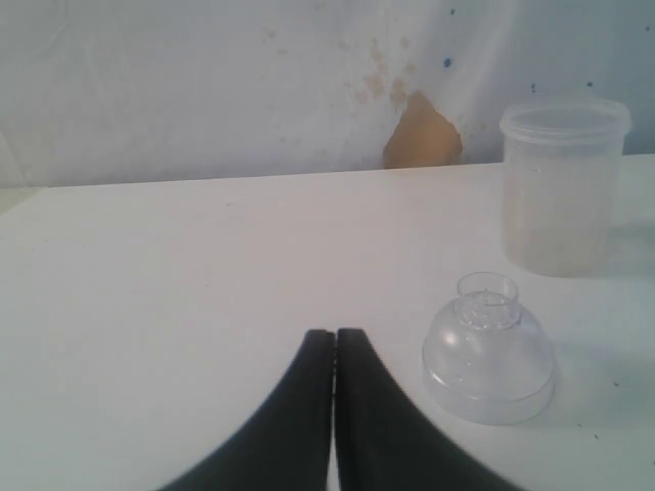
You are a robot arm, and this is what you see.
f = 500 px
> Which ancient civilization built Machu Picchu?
The Inca
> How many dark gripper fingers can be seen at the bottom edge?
There are two dark gripper fingers.
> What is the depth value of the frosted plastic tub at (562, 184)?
41.7 centimeters.
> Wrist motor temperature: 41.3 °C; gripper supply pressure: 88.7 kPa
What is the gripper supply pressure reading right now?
The gripper supply pressure is 88.7 kPa.
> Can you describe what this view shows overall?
A pale, mostly bare surface sits in front of a light wall with stains and peeling patches. On the right are a cloudy plastic container and a clear dome-shaped piece with a short open neck. Two dark, tapering gripper fingers reach in from the bottom of the picture.
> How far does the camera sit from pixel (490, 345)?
32.3 centimeters.
